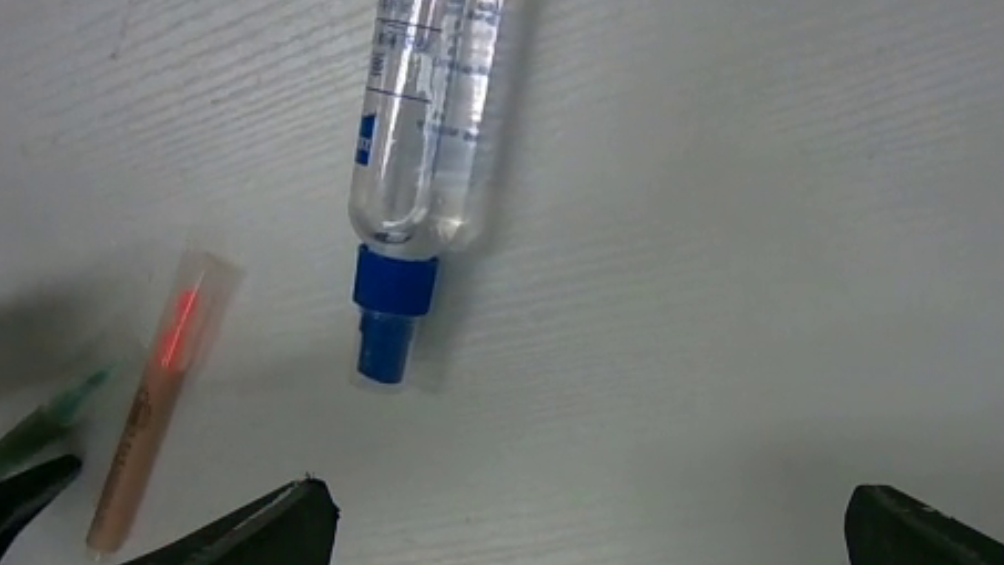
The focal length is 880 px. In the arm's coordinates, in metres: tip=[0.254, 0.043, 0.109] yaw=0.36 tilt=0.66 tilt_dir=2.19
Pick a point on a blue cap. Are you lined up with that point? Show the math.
Blue cap: pixel (393, 284)
Going straight down, the gripper lands at: (663, 369)
Error right in the image ≈ -0.072 m
Error up in the image ≈ 0.026 m
Image right, in the arm's axes = (cos(yaw), sin(yaw)) = (cos(0.36), sin(0.36)) = (0.936, 0.352)
Image up, in the arm's axes = (-sin(yaw), cos(yaw)) = (-0.352, 0.936)
Move = error right · image right + error up · image up = -0.072 · (0.936, 0.352) + 0.026 · (-0.352, 0.936) = (-0.077, -0.001) m
Target = tip + move = (0.254, 0.043) + (-0.077, -0.001) = (0.177, 0.042) m
Length of the move = √((-0.077)² + (-0.001)²) = 0.077 m
Lined up (within 0.02 m)? 0.077 ≥ 0.02, so no
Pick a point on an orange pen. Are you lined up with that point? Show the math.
Orange pen: pixel (205, 284)
Going straight down, the gripper lands at: (663, 369)
Error right in the image ≈ -0.148 m
Error up in the image ≈ 0.022 m
Image right, in the arm's axes = (cos(yaw), sin(yaw)) = (cos(0.36), sin(0.36)) = (0.936, 0.352)
Image up, in the arm's axes = (-sin(yaw), cos(yaw)) = (-0.352, 0.936)
Move = error right · image right + error up · image up = -0.148 · (0.936, 0.352) + 0.022 · (-0.352, 0.936) = (-0.146, -0.032) m
Target = tip + move = (0.254, 0.043) + (-0.146, -0.032) = (0.108, 0.011) m
Length of the move = √((-0.146)² + (-0.032)²) = 0.149 m
Lined up (within 0.02 m)? 0.149 ≥ 0.02, so no
